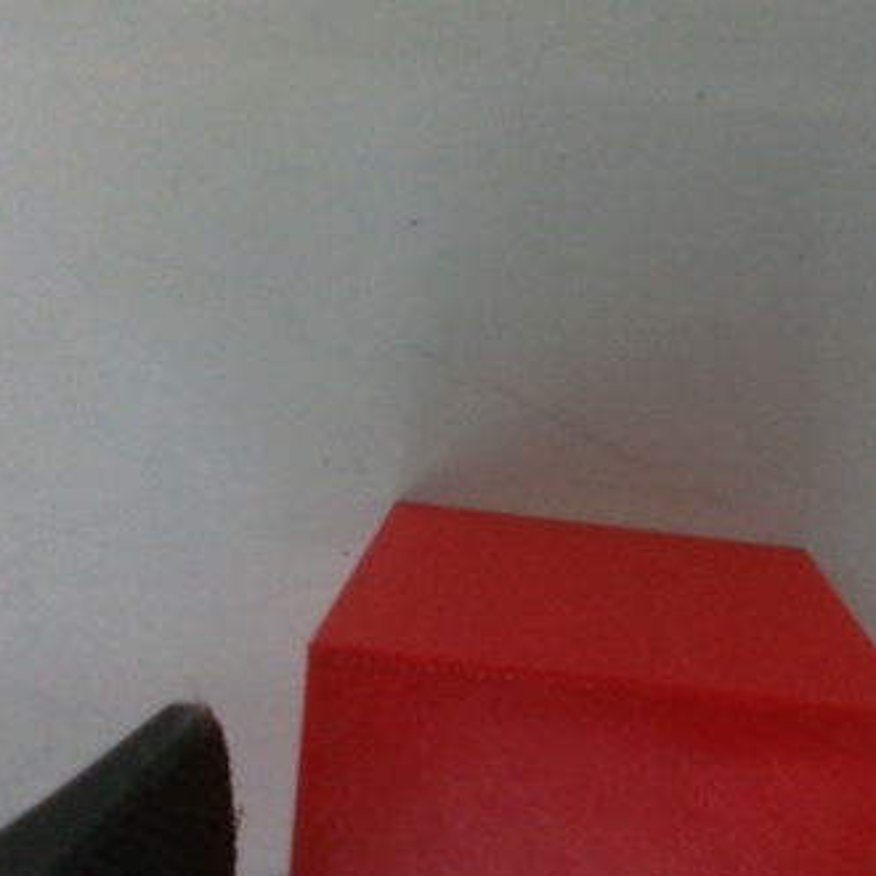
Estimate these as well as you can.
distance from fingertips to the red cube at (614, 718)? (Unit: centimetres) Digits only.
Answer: 1.9
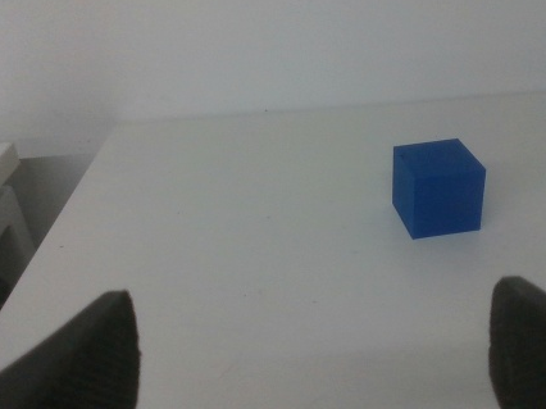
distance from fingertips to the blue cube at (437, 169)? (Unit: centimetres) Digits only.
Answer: 29.2
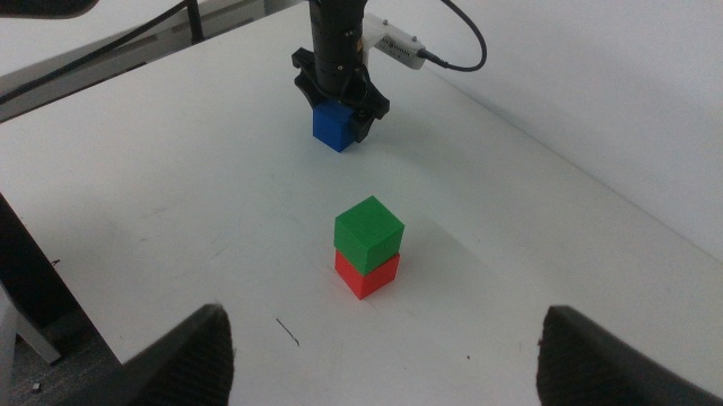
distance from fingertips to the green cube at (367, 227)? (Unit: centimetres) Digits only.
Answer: 37.8
